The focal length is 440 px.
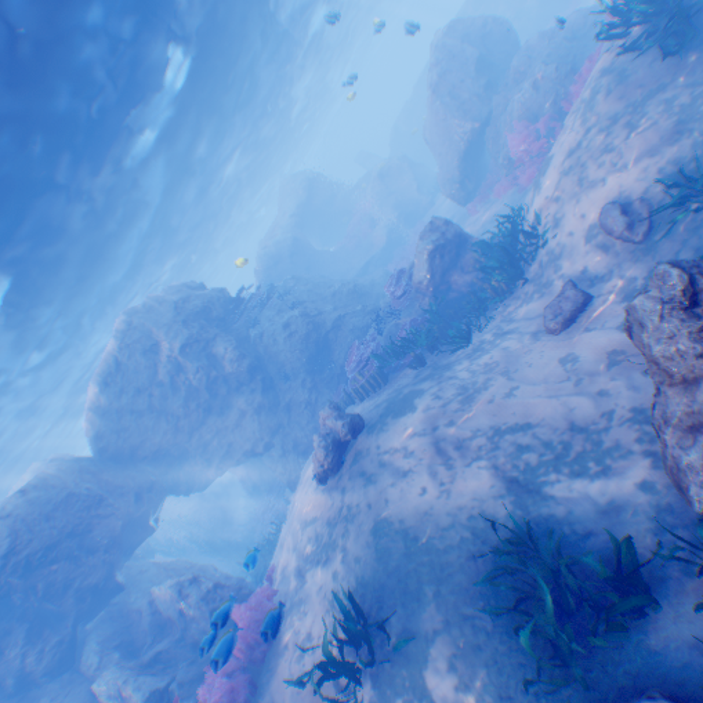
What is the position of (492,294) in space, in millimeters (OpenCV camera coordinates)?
(3863, -1583, 12186)

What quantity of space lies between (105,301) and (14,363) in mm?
6035

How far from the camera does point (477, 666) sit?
599 centimetres

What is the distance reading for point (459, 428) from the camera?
872cm

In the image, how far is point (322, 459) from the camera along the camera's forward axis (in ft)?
35.5

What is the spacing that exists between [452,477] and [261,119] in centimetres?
2817

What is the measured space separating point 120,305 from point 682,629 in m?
26.7

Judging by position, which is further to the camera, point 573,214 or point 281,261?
point 281,261

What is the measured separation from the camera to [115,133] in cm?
1374

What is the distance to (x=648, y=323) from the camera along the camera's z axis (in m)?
5.09

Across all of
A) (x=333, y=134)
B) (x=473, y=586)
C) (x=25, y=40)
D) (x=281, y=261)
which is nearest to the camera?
(x=473, y=586)

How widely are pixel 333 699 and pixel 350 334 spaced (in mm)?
12220

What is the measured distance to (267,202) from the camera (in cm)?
5312

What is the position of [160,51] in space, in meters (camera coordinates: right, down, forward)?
(-5.96, -9.37, 13.30)

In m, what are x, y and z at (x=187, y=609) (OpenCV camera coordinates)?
(-4.07, 6.34, 11.08)

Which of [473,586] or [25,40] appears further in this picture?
[25,40]

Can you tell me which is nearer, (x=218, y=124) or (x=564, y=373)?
(x=564, y=373)

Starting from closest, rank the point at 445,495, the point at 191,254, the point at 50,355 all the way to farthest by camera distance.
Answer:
the point at 445,495, the point at 50,355, the point at 191,254

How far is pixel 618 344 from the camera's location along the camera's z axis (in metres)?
7.87

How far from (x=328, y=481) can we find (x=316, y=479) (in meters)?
0.28

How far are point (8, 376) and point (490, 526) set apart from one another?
1901 cm

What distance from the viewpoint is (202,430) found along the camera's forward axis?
16800mm

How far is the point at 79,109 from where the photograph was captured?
452 inches
